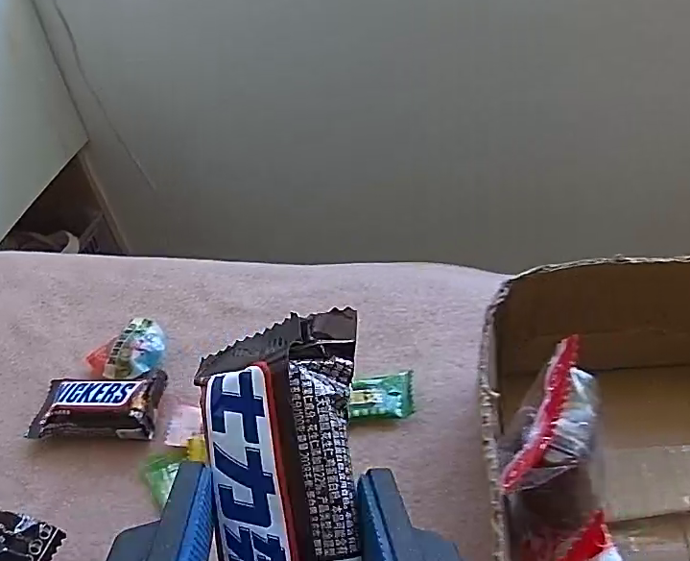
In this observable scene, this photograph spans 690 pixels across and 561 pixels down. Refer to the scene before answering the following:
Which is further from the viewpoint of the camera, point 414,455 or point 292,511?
point 414,455

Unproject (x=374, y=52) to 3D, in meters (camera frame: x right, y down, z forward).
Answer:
(0.038, -0.257, 0.634)

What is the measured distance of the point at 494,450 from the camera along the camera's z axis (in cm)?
17.6

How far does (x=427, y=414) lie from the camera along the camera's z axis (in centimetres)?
26.0

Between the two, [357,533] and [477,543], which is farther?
[477,543]

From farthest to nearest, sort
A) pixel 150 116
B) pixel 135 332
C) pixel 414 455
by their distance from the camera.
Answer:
pixel 150 116, pixel 135 332, pixel 414 455

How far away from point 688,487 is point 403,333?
0.157 m

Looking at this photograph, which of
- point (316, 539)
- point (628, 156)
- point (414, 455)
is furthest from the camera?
point (628, 156)

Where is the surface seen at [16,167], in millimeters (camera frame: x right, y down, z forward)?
(-424, -157, 682)

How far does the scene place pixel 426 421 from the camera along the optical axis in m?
0.258

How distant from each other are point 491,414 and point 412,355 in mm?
100

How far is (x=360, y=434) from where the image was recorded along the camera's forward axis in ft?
0.847

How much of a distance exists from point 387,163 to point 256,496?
25.86 inches

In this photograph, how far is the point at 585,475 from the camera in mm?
174

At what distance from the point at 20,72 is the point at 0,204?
180 millimetres

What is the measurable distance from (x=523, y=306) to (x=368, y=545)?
161 mm

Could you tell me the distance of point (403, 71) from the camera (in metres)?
0.642

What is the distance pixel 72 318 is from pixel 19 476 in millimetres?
111

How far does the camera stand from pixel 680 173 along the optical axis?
25.25 inches

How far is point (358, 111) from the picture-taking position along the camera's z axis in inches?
27.19

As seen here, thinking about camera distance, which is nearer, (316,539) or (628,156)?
(316,539)

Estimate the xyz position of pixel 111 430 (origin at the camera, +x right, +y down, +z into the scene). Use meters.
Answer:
(-0.113, 0.072, 0.265)

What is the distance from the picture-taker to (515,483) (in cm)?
16.4
